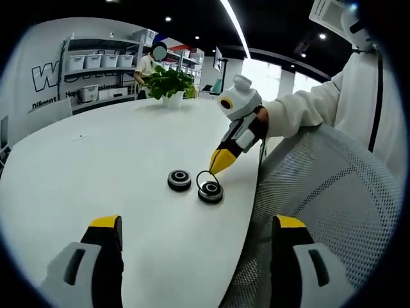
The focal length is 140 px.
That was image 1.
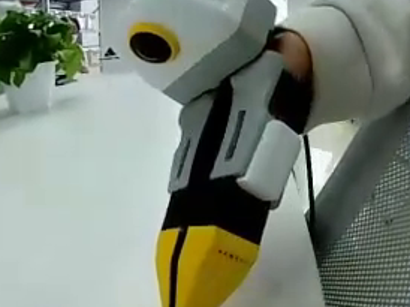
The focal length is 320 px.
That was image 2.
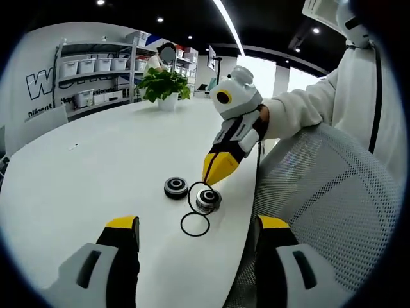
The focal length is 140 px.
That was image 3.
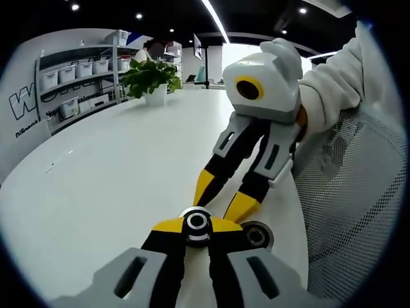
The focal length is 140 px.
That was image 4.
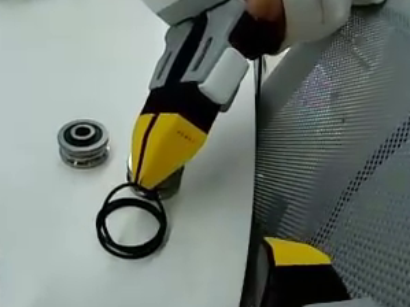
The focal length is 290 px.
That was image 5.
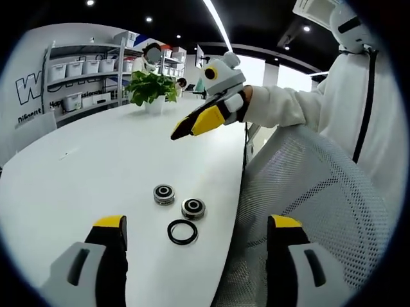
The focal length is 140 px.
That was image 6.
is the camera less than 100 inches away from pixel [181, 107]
Yes
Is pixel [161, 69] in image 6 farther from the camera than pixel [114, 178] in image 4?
Yes
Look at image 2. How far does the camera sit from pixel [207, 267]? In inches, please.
4.8
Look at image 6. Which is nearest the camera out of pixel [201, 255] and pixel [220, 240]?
pixel [201, 255]
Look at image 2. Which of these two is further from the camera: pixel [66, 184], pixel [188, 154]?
pixel [66, 184]
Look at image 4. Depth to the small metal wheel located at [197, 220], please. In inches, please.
5.0
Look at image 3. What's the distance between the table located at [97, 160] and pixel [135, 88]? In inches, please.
102.2
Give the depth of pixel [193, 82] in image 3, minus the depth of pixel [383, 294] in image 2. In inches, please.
162.3
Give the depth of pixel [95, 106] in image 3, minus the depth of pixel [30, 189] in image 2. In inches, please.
49.7
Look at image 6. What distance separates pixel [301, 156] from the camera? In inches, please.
8.4
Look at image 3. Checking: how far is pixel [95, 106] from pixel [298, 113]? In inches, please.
97.6
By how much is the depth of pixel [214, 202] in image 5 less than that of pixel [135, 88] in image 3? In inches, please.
79.2
